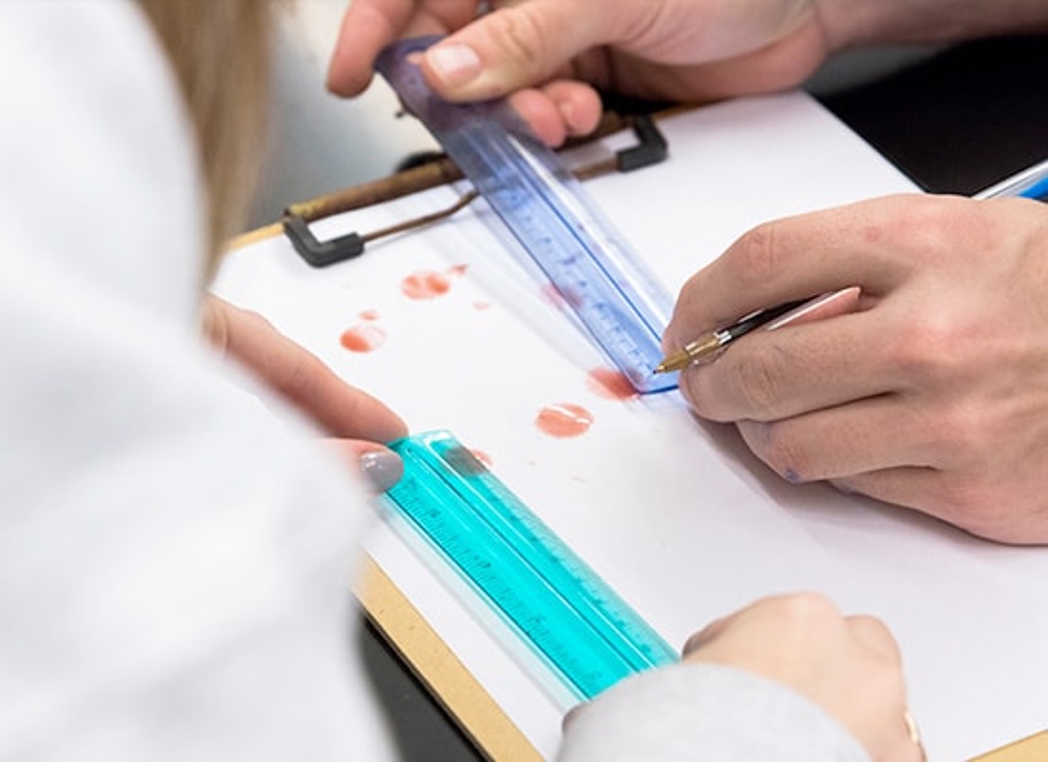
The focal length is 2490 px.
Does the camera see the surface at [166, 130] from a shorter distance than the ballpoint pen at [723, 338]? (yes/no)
yes
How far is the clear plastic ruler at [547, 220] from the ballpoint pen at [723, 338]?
4.5 inches
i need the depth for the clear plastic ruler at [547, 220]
33.1 inches
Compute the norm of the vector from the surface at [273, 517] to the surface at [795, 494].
10.3 inches
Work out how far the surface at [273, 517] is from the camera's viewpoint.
20.5 inches
